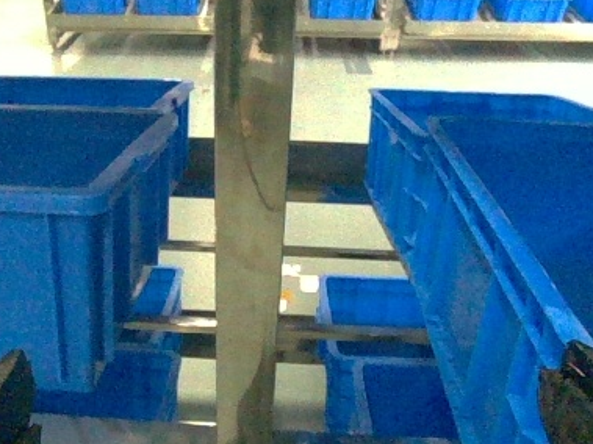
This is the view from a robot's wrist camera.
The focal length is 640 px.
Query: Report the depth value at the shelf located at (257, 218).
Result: 13 inches or so.
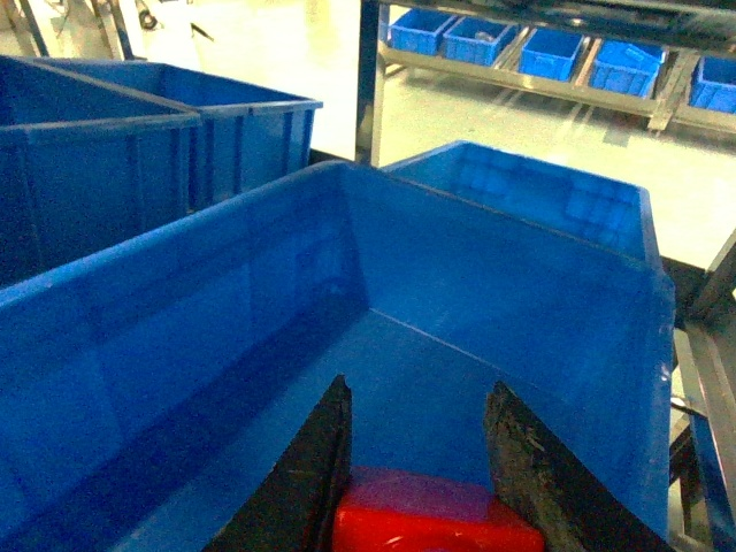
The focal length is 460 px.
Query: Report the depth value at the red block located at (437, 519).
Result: 3 inches or so.
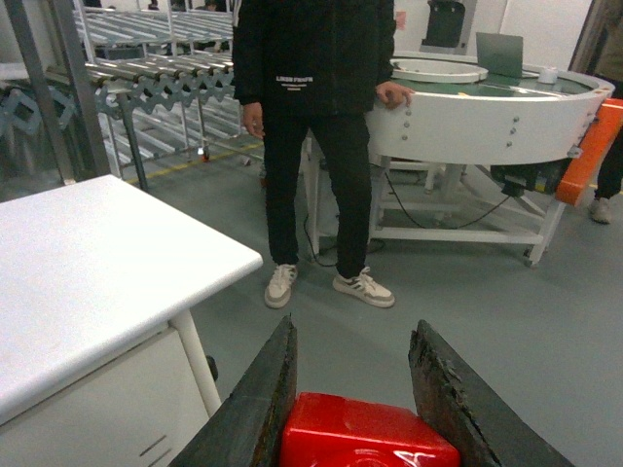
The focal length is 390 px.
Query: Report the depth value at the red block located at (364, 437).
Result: 3 inches or so.
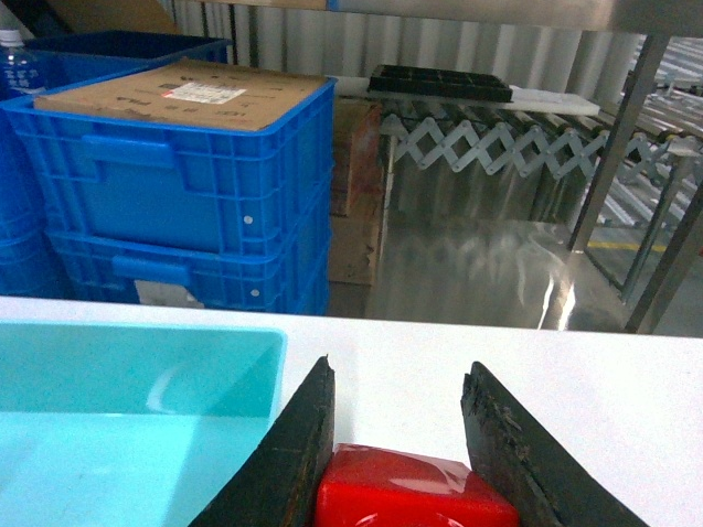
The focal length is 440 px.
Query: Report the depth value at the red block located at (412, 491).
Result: 3 inches or so.
